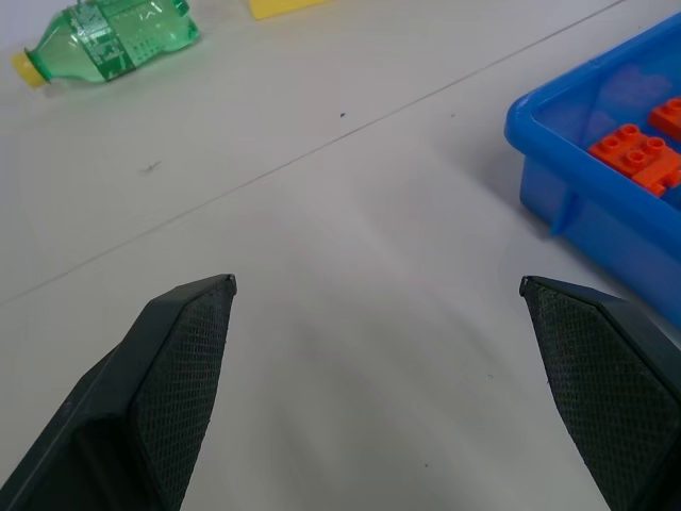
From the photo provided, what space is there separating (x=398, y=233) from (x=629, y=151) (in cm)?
12.9

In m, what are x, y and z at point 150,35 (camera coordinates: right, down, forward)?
(-0.165, -0.195, 0.362)

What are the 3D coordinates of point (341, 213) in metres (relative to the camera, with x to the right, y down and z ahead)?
(0.001, -0.026, 0.242)

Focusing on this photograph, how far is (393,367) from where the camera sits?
177mm

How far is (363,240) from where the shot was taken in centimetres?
22.6

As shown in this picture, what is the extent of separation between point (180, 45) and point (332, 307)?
31.9 centimetres

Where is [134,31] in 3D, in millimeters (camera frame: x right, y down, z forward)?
(-175, -195, 355)

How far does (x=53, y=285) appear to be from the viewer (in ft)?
0.814

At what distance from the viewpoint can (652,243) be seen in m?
0.149

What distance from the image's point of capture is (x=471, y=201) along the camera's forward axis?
0.759 feet

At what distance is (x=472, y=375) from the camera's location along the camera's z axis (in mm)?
170

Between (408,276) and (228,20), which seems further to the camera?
(228,20)

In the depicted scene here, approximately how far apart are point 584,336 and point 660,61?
21.7 cm

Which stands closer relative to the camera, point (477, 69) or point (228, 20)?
point (477, 69)

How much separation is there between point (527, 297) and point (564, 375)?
0.075 feet

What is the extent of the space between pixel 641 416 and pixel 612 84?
0.204 m

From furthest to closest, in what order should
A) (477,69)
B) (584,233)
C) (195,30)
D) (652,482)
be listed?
(195,30), (477,69), (584,233), (652,482)

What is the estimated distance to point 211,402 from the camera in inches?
3.28

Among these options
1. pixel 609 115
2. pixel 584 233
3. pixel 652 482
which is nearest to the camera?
pixel 652 482

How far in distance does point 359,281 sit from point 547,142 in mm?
105

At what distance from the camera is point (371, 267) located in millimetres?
214

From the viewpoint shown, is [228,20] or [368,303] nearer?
[368,303]

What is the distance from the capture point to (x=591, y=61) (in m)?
0.196
